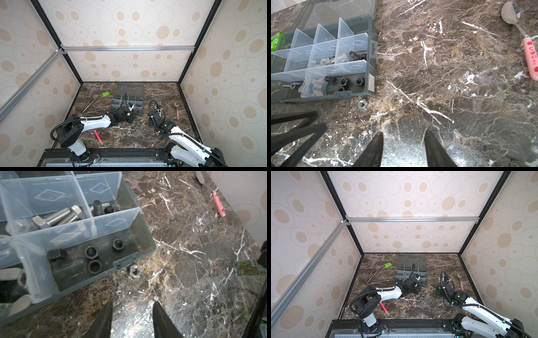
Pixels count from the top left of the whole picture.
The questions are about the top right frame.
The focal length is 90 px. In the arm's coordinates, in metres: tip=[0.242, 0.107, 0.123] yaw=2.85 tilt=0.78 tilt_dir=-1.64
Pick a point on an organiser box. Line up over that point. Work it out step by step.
Organiser box: at (373, 68)
Going straight down, the gripper lands at: (414, 123)
Offset right in the image ≈ -0.094 m
Offset up in the image ≈ 0.119 m
Image right, in the arm's axes = (cos(yaw), sin(yaw)) = (cos(2.85), sin(2.85)) = (-0.958, 0.287)
Image up, in the arm's axes = (-sin(yaw), cos(yaw)) = (-0.287, -0.958)
Move = offset right · image right + offset up · image up = -0.094 · (-0.958, 0.287) + 0.119 · (-0.287, -0.958) = (0.056, -0.141) m
New position = tip + move = (0.242, 0.107) + (0.056, -0.141) = (0.298, -0.034) m
Distance to move = √(0.056² + (-0.141)²) = 0.152 m
Lined up before the move (within 0.02 m)? 0.152 ≥ 0.02, so no
